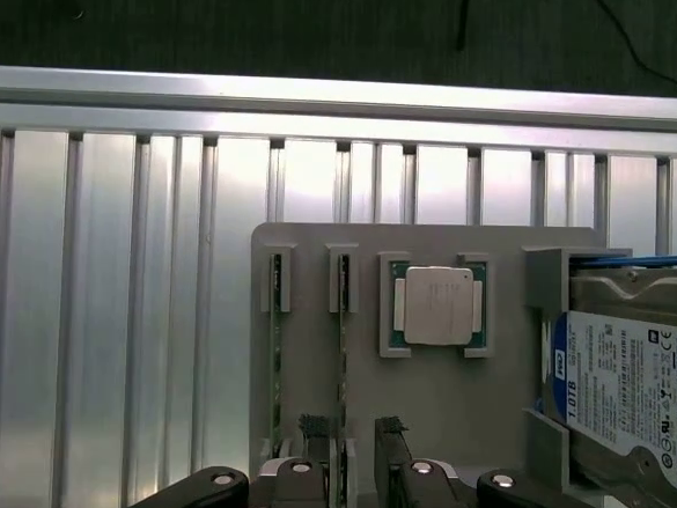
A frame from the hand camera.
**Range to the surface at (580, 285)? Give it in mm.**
approximately 226 mm

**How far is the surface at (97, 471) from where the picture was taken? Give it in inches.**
approximately 10.1 in

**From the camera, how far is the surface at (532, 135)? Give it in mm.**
approximately 282 mm

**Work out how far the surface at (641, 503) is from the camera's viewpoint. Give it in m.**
approximately 0.182 m

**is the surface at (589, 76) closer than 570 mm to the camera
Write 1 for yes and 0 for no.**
0

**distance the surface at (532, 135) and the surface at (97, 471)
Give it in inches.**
approximately 12.9 in

